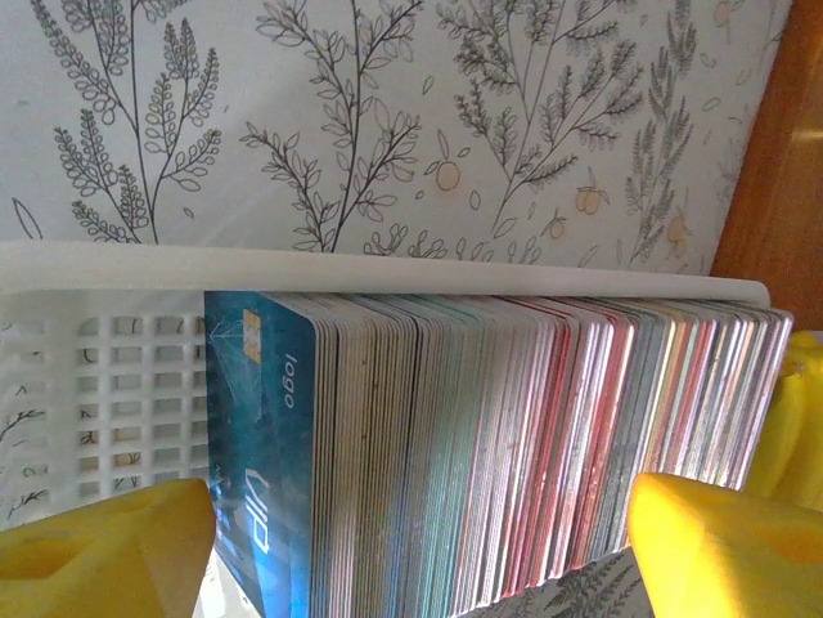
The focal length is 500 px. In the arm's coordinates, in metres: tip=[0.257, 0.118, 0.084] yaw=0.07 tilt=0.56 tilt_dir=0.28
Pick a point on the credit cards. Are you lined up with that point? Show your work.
Credit cards: pixel (515, 438)
Spot straight below the gripper: (382, 459)
Gap right in the image ≈ 0.037 m
Gap up in the image ≈ -0.008 m, after correcting for the viewing angle (in raw pixels, the point is above the landing spot)
Image right, in the arm's axes = (cos(yaw), sin(yaw)) = (cos(0.07), sin(0.07)) = (0.998, 0.070)
Image up, in the arm's axes = (-sin(yaw), cos(yaw)) = (-0.070, 0.998)
Move = gap right × image right + gap up × image up = 0.037 × (0.998, 0.070) + (-0.008) × (-0.070, 0.998) = (0.037, -0.005) m
Goal = tip + move = (0.257, 0.118) + (0.037, -0.005) = (0.294, 0.113) m
Length of the move = √(0.037² + (-0.005)²) = 0.037 m
Lined up (within 0.02 m)? 0.037 ≥ 0.02, so no
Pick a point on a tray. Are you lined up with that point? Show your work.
Tray: pixel (116, 374)
Spot straight below the gripper: (382, 459)
Gap right in the image ≈ -0.045 m
Gap up in the image ≈ 0.010 m
Image right, in the arm's axes = (cos(yaw), sin(yaw)) = (cos(0.07), sin(0.07)) = (0.998, 0.070)
Image up, in the arm's axes = (-sin(yaw), cos(yaw)) = (-0.070, 0.998)
Move = gap right × image right + gap up × image up = -0.045 × (0.998, 0.070) + 0.010 × (-0.070, 0.998) = (-0.046, 0.007) m
Goal = tip + move = (0.257, 0.118) + (-0.046, 0.007) = (0.211, 0.125) m
Length of the move = √((-0.046)² + 0.007²) = 0.047 m
Lined up (within 0.02 m)? 0.047 ≥ 0.02, so no
